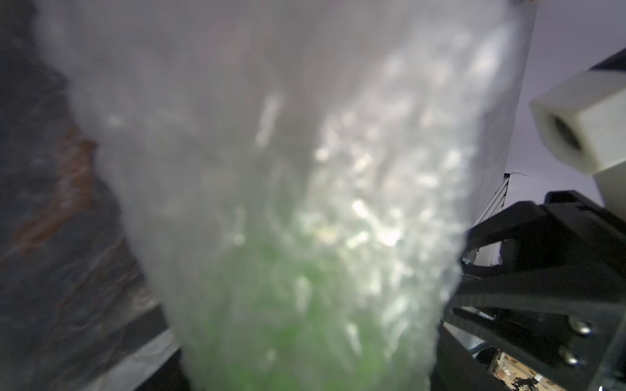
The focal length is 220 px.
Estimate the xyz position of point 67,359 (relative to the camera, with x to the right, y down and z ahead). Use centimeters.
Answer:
(-8.4, 5.3, 7.4)

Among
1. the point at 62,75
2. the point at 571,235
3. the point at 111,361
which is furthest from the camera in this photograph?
the point at 571,235

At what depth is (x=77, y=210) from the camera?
0.223ft

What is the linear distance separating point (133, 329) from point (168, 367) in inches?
1.43

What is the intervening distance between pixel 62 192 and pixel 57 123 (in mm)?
19

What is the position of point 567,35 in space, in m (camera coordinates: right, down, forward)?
(0.414, -0.242, 0.357)

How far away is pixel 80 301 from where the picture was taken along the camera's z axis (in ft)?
0.239

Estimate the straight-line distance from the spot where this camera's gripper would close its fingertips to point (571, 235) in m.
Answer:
0.129

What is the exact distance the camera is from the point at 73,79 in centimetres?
6.2

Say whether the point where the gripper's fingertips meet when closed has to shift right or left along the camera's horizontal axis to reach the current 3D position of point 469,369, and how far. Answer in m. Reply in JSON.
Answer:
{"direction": "right", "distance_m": 0.044}

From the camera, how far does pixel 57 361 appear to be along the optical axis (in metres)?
0.072

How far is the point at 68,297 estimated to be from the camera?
0.232 ft

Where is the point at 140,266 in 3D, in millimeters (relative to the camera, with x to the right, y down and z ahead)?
(-65, 25, 81)

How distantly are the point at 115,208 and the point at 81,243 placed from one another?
0.044 feet

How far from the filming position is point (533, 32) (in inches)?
14.80

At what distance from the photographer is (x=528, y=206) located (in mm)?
125

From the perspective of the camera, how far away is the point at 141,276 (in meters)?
0.083

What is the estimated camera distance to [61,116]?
0.062 m

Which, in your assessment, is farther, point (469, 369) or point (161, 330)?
point (161, 330)

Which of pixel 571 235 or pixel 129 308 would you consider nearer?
pixel 129 308

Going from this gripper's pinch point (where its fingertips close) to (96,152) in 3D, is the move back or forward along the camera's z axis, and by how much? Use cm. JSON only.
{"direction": "back", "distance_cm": 2.7}

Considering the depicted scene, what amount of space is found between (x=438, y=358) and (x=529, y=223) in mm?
97

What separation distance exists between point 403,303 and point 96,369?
0.116 meters

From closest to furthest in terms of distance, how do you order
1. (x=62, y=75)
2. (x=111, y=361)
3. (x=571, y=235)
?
(x=62, y=75), (x=111, y=361), (x=571, y=235)

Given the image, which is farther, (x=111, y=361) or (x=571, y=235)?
(x=571, y=235)

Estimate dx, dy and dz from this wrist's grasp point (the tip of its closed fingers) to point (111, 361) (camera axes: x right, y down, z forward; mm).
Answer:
(-77, 9, -13)

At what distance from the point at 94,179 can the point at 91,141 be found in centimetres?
1.1
